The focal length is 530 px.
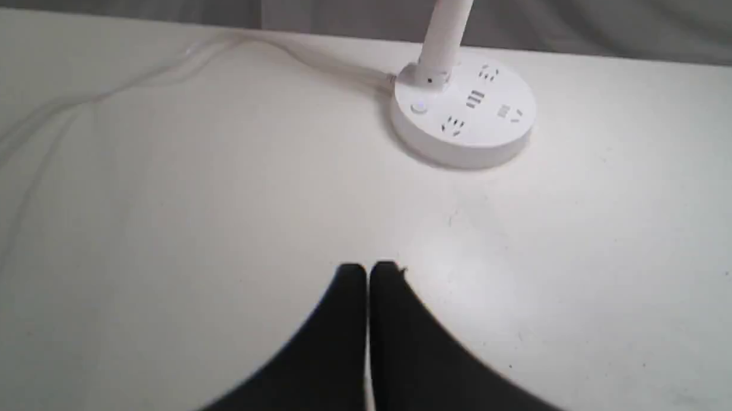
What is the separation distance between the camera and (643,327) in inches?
16.85

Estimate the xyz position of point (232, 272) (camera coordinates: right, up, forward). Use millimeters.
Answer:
(-106, -53, 427)

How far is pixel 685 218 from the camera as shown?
0.498 m

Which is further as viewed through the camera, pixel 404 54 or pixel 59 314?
pixel 404 54

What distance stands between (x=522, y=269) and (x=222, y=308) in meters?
0.243

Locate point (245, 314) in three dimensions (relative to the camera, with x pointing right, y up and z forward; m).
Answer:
(-0.090, -0.082, 0.406)

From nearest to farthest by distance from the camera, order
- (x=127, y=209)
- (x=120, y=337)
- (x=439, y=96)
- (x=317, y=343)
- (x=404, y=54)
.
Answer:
(x=317, y=343) → (x=120, y=337) → (x=127, y=209) → (x=439, y=96) → (x=404, y=54)

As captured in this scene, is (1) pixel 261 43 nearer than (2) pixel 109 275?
No

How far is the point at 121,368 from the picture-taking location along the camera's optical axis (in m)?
0.374

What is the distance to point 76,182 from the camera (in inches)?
18.36

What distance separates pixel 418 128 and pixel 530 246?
14.5 cm

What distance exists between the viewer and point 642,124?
57.2 centimetres

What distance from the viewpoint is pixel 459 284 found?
437 mm

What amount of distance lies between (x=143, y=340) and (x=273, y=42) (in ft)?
1.196

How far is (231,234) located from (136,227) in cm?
7.7

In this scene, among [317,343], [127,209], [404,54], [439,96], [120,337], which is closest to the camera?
[317,343]

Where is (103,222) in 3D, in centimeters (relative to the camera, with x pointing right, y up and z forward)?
(-21.7, -1.4, 44.4)

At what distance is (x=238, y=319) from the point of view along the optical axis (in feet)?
1.322

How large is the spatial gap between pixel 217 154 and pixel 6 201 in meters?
0.175

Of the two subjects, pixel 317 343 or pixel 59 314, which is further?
pixel 59 314

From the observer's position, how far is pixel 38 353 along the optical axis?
37.5 centimetres

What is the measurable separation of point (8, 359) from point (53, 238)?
3.91 inches

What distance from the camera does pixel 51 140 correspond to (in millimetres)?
493
